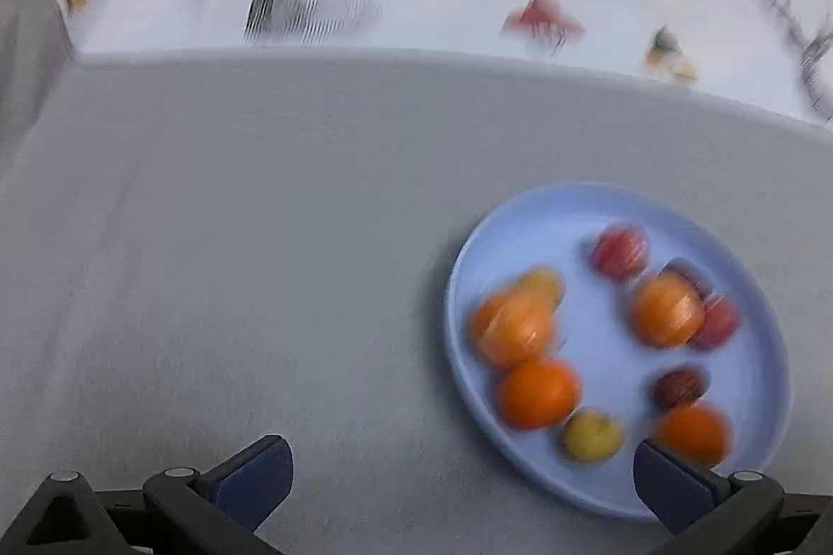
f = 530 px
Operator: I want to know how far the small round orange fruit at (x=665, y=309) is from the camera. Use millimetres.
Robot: roughly 265 millimetres
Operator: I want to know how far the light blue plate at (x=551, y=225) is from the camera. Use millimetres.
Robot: roughly 306 millimetres
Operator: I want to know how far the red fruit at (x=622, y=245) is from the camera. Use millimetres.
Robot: roughly 289 millimetres
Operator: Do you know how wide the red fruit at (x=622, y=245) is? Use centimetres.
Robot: roughly 3.2 centimetres
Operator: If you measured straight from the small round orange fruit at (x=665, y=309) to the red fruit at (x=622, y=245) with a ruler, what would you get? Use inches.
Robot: roughly 1.8 inches
